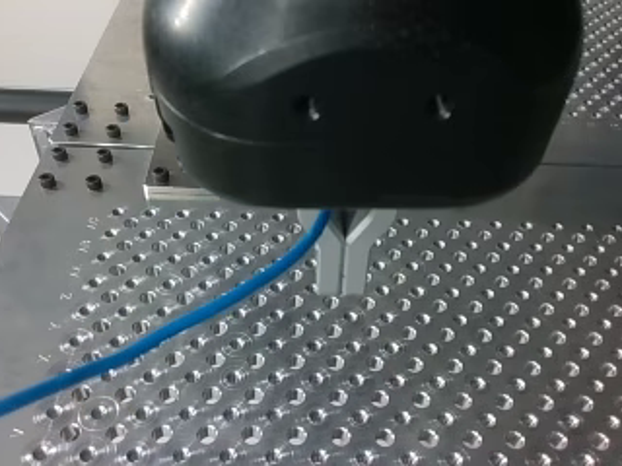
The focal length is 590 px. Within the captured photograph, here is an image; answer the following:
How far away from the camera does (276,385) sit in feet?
0.926

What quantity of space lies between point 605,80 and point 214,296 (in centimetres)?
42.0

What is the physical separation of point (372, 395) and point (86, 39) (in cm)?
45.0

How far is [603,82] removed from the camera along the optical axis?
53.5 cm

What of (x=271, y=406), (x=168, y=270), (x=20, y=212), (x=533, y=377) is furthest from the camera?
(x=20, y=212)

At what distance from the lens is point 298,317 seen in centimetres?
31.4

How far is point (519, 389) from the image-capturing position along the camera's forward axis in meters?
0.291

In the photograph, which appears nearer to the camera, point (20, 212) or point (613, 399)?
point (613, 399)

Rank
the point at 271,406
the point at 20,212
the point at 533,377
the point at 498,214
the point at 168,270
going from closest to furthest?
the point at 271,406 → the point at 533,377 → the point at 168,270 → the point at 20,212 → the point at 498,214

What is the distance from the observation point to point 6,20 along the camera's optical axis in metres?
0.559

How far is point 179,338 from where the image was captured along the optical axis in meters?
0.299

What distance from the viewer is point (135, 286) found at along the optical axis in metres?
0.322

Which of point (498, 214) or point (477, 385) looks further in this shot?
point (498, 214)

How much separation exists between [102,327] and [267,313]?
8.5 cm

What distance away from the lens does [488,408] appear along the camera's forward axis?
11.10 inches

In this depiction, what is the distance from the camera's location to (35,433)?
0.255 meters

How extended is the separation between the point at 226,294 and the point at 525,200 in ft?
0.711

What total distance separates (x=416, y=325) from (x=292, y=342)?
0.068 meters

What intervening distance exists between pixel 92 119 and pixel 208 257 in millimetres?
170

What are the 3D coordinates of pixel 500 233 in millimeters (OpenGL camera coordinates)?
(120, -1, -376)

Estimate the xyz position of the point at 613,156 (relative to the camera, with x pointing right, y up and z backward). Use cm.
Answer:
(22.6, 5.7, -45.0)

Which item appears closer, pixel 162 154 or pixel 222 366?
pixel 222 366

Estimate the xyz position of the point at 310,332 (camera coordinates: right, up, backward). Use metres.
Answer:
(-0.001, -0.052, -0.308)
